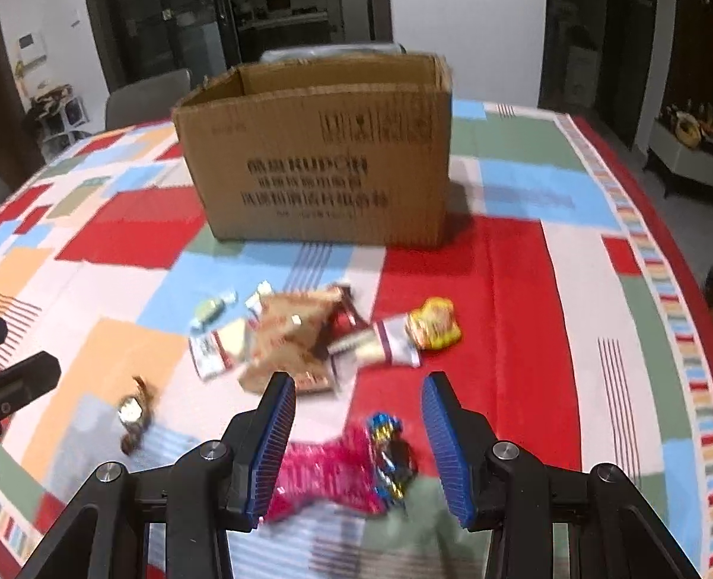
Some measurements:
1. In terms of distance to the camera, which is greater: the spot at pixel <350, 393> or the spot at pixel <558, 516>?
The spot at pixel <350, 393>
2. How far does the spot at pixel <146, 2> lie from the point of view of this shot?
1200 mm
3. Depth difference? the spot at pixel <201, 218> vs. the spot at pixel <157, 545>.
245 mm
